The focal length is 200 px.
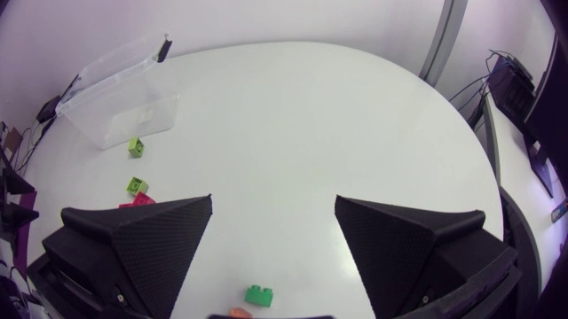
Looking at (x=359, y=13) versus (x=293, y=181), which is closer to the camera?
(x=293, y=181)

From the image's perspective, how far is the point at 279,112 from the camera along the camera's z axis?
16.39 inches

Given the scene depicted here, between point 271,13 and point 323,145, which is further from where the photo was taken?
point 271,13

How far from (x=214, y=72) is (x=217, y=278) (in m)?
0.508

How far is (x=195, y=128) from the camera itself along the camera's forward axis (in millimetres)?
400

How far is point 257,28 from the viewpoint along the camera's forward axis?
600mm

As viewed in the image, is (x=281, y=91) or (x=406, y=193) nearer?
(x=406, y=193)

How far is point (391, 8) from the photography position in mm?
518

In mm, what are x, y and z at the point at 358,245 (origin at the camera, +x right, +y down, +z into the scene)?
(37, 43, 77)

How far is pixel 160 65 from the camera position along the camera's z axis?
11.74 inches

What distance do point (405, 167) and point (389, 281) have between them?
344 millimetres

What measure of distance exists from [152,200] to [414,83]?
0.727 m

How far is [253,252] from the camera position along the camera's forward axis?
0.843ft

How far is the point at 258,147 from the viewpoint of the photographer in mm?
365

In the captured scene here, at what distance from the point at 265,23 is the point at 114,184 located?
643 millimetres

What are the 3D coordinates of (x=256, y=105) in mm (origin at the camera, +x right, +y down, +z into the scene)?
(-44, -97, 434)

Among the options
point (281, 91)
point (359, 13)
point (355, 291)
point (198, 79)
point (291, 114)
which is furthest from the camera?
point (359, 13)

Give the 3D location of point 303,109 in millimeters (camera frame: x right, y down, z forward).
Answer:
(59, -85, 421)

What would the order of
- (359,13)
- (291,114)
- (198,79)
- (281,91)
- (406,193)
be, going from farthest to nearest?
(359,13) → (198,79) → (281,91) → (291,114) → (406,193)

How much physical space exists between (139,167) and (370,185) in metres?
0.440

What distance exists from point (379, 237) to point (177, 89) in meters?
0.564

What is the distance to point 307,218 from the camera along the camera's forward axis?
0.937 ft

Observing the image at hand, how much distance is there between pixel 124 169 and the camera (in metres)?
0.343
